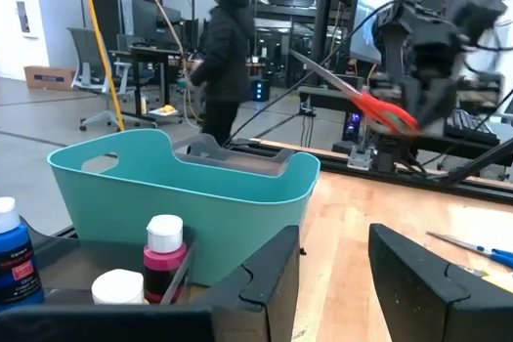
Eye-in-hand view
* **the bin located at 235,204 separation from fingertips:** 17.9 cm
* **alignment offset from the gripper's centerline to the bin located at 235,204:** left 6.9 cm, down 5.9 cm
